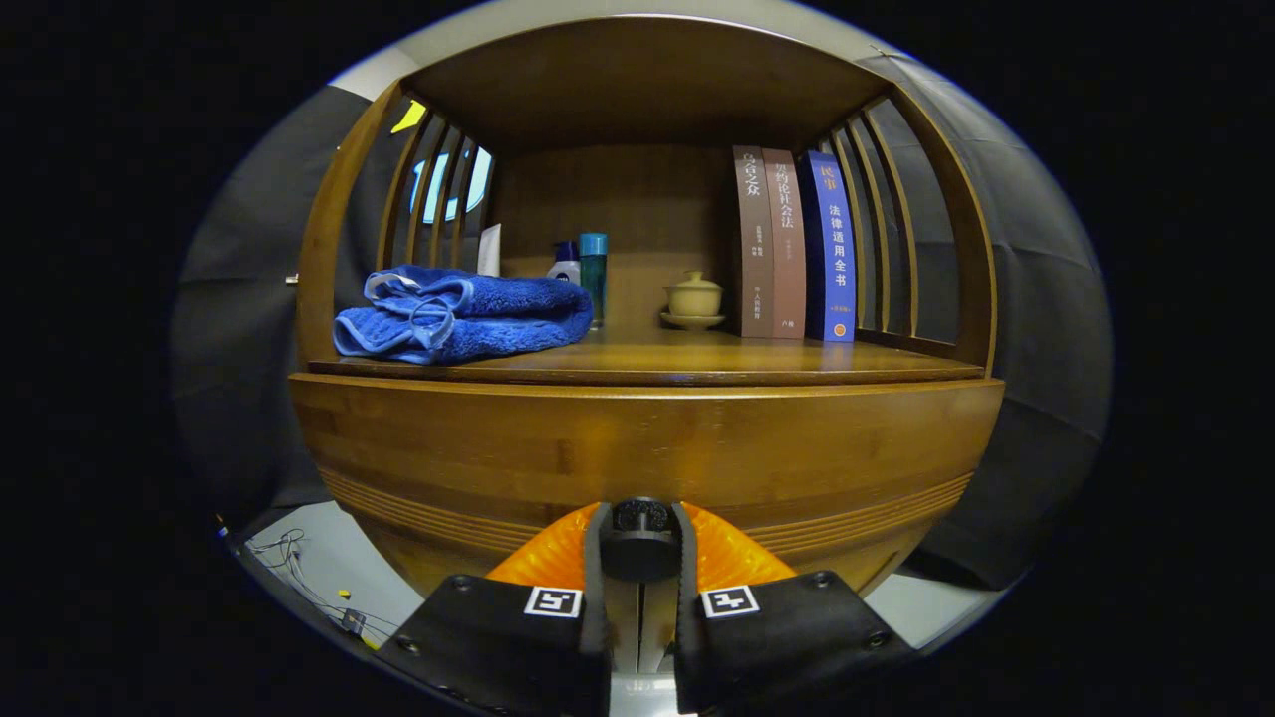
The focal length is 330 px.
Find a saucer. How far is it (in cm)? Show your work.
Location: (692, 322)
Endpoints: (664, 319), (719, 323)
Size in the image = √((719 − 664)² + (323 − 319)²) = 55 px
Actual size ≈ 6.9 cm
Depth = focal length × actual size / size in the image = 330 × 6.9 / 55 = 41.4 cm
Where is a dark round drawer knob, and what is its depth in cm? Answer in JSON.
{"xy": [639, 538], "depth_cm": 10.5}
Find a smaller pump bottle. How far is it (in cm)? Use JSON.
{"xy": [565, 267], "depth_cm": 41.1}
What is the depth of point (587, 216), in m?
0.442
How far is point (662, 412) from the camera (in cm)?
13.1
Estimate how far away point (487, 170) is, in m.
0.389
